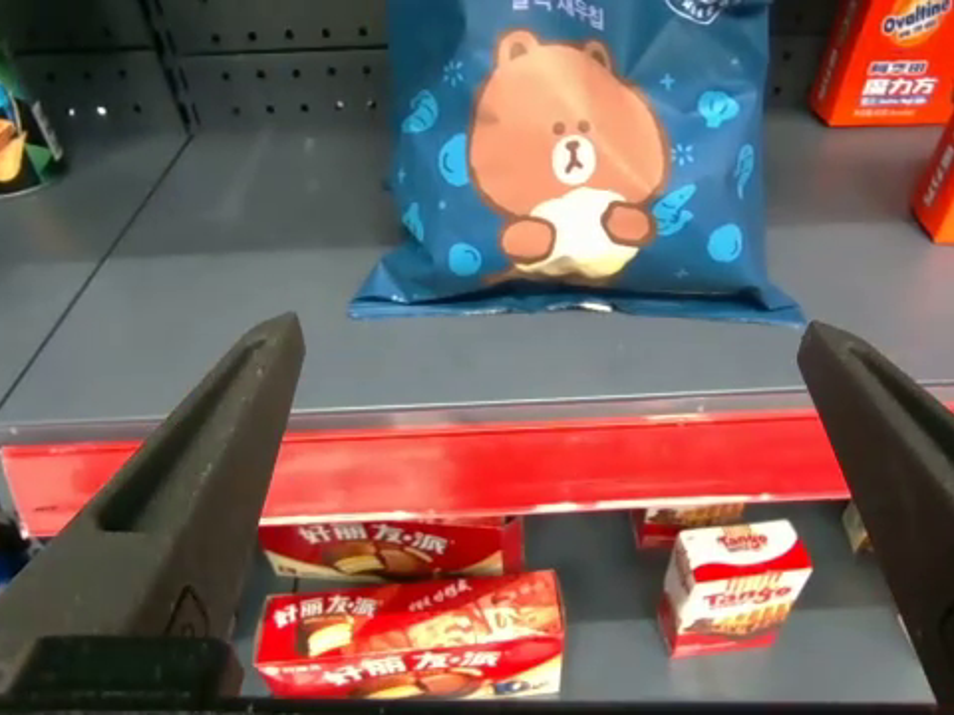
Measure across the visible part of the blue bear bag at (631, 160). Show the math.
Real size ≈ 15.5 cm
Edges: (394, 160), (762, 160)
Size in the image = 762 - 394 = 368 px
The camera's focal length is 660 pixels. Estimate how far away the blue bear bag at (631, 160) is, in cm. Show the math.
Depth = focal length × real size / size in the image = 660 × 15.5 / 368 = 27.8 cm
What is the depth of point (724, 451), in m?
0.261
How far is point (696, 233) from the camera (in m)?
0.267
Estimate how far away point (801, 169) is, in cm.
40.1
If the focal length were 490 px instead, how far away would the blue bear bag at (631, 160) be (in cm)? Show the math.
Depth = focal length × real size / size in the image = 490 × 15.5 / 368 = 20.6 cm
